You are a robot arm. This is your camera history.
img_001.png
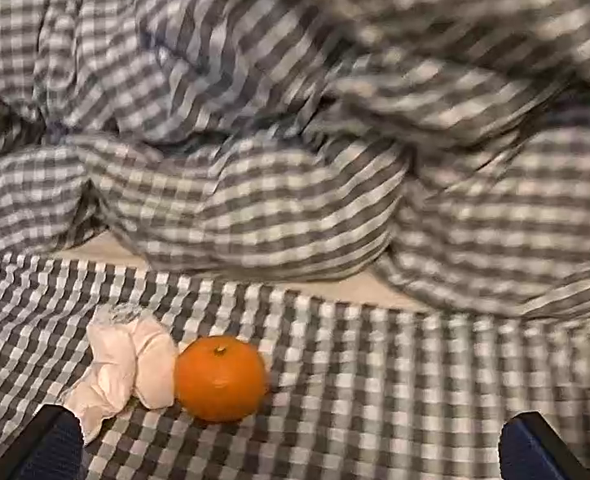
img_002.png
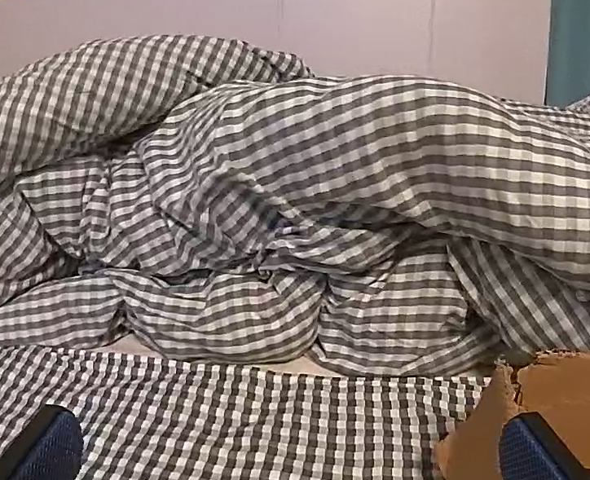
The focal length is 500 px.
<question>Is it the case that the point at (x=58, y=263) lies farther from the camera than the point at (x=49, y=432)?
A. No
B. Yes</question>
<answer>B.</answer>
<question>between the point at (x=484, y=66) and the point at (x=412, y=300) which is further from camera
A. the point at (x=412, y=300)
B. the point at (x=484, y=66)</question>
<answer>B.</answer>
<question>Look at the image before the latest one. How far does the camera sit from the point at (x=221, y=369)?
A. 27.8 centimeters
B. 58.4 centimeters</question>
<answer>A.</answer>
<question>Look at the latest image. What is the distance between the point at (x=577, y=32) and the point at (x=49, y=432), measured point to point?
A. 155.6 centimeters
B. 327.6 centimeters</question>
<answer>A.</answer>
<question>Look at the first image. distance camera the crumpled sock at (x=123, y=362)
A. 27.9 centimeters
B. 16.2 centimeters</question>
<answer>A.</answer>
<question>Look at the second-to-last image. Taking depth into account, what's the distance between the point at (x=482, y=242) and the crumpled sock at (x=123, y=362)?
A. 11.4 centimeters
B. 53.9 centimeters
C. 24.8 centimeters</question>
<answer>C.</answer>
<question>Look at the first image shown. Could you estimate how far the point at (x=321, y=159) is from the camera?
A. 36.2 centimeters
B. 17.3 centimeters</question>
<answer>A.</answer>
